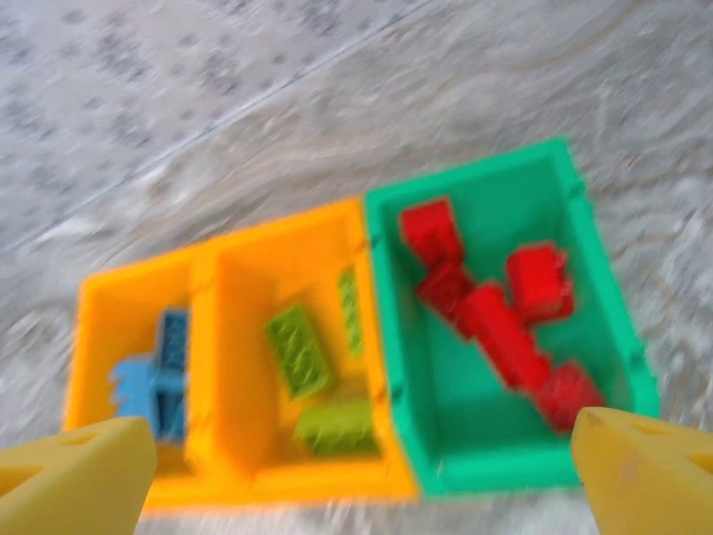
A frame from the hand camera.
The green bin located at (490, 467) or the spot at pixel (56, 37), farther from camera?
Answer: the spot at pixel (56, 37)
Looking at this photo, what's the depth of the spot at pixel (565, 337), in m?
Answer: 0.274 m
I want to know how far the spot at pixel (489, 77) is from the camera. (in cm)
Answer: 35.8 cm
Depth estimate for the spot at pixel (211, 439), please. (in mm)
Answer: 259 mm
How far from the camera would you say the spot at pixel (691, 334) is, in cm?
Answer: 25.4 cm
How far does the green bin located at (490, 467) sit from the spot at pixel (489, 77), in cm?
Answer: 29.5 cm
